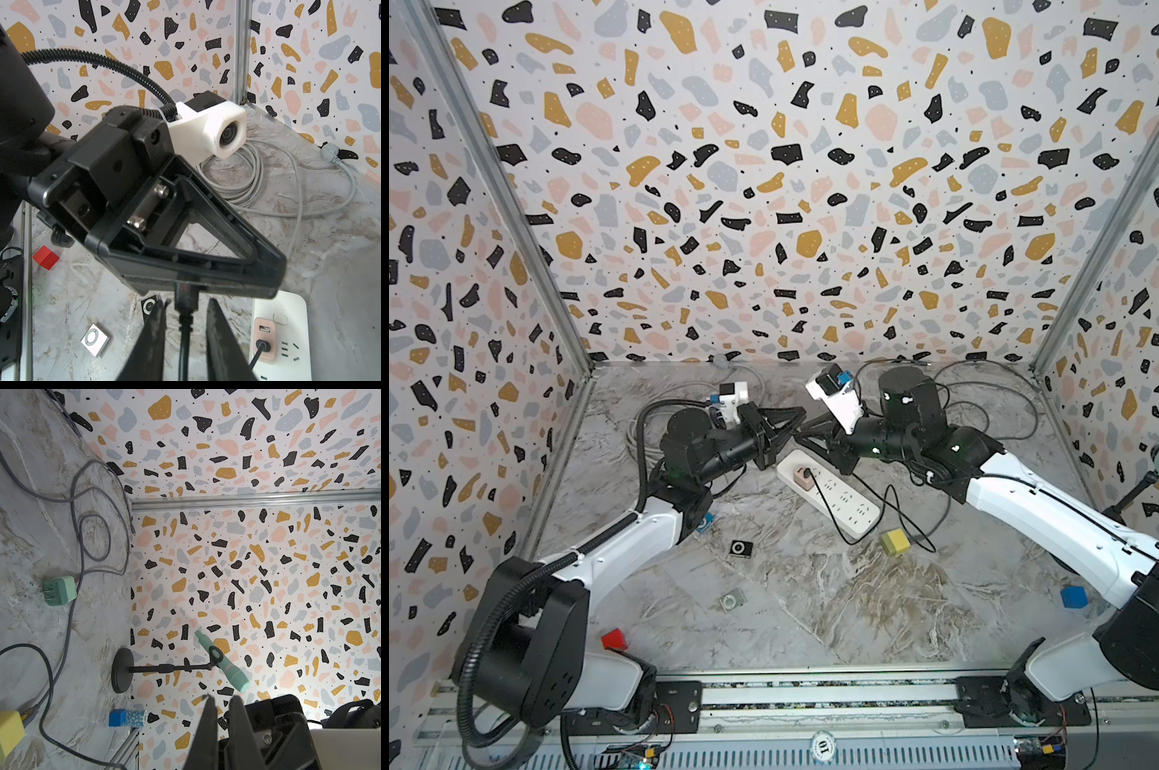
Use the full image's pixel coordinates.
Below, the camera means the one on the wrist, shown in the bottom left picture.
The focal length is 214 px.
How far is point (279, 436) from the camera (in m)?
0.532
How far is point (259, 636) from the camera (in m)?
0.787
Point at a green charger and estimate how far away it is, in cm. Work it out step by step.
Location: (61, 590)
Edges: (58, 577), (61, 605)
Span in the image = √((61 − 58)² + (605 − 577)²) = 28 px
Physical span ≈ 4.5 cm
Depth = focal length × physical span ÷ span in the image = 214 × 4.5 ÷ 28 = 34.4 cm
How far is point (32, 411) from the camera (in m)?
0.344
